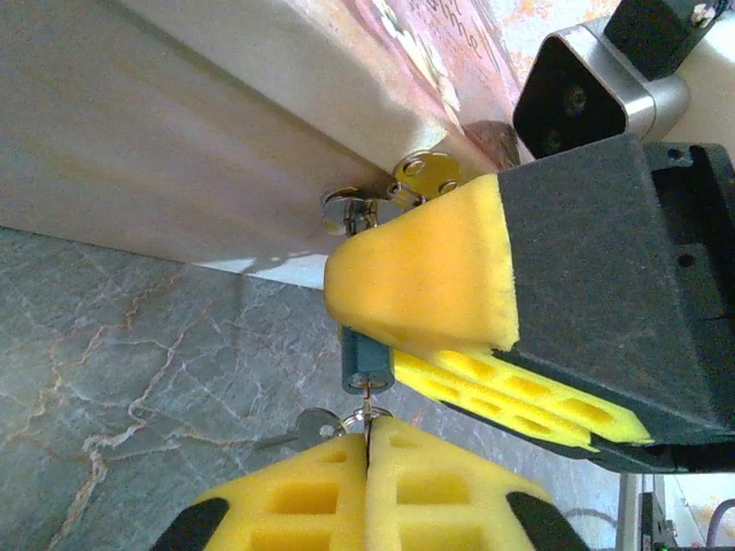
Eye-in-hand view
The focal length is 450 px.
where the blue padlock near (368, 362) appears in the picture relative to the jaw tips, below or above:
above
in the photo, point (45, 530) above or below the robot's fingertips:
below
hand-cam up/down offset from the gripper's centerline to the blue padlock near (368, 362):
1.6 centimetres up
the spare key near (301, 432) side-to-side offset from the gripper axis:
2.1 centimetres to the left
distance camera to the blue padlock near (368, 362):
9.3 centimetres
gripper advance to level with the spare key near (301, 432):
4.0 centimetres
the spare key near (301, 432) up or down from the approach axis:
down
